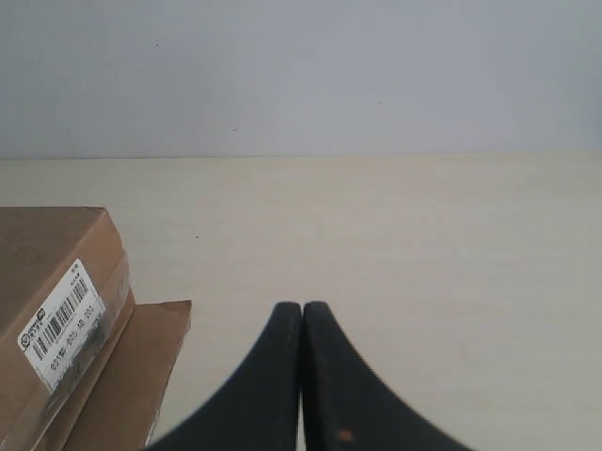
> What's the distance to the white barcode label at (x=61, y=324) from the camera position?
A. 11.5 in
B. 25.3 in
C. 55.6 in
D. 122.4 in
A.
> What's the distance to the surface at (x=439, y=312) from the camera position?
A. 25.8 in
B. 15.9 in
B.
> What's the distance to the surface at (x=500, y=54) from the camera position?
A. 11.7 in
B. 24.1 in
B.
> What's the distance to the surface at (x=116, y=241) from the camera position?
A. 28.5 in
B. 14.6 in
B.
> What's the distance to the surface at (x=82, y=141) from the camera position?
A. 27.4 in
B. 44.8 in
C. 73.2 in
A.
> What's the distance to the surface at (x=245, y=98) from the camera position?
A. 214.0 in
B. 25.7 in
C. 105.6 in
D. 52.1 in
B.
